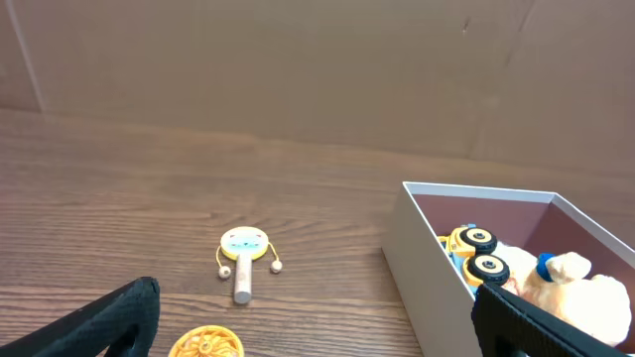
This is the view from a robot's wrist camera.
Operator: In standard image coordinates, where y grows downward, which of the wooden handle or the round yellow lattice toy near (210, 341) has the smaller y value? Answer in JSON.
Robot: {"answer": "the wooden handle"}
Operator: If the photo is trimmed a little at a time from the bottom, which of the wooden handle or the round yellow lattice toy gets cut off first? Answer in JSON.
Robot: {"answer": "the round yellow lattice toy"}
Operator: If the gripper must move away from the round yellow lattice toy, should it shift left or right in this view? Answer in JSON.
Robot: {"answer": "right"}
